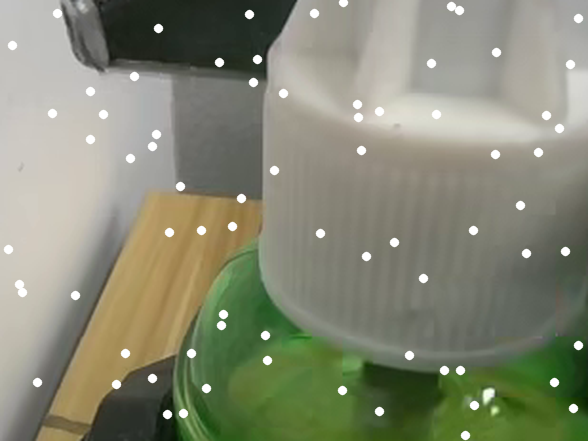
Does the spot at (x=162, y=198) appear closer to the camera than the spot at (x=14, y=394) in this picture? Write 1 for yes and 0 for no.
0
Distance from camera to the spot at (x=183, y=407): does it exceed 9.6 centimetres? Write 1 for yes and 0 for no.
0
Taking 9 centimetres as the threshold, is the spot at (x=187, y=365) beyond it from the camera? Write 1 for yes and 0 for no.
0
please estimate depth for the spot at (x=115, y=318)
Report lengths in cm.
Its depth is about 45.2 centimetres.
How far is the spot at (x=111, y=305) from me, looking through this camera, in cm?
The depth is 46.2 centimetres.
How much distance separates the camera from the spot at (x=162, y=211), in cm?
That's 54.8 centimetres.
